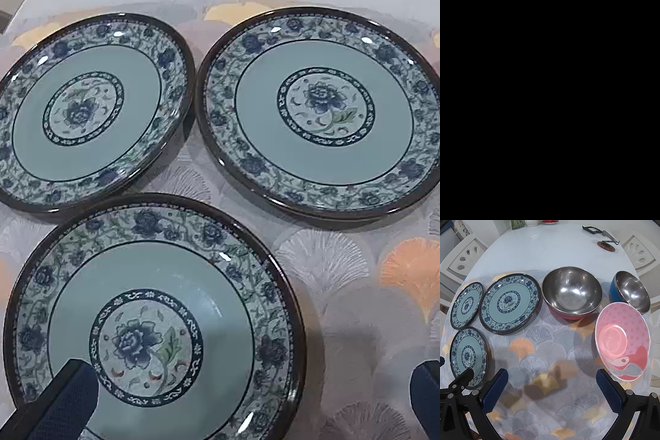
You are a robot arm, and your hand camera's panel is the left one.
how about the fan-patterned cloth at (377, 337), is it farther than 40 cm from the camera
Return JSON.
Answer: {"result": false}
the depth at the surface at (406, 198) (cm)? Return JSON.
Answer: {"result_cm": 19.0}
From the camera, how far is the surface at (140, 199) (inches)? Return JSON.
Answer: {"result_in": 7.7}
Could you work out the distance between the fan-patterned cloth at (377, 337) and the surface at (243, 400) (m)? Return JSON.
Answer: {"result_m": 0.076}
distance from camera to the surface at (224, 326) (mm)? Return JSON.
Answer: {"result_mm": 179}
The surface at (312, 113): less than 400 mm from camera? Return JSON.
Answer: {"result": true}
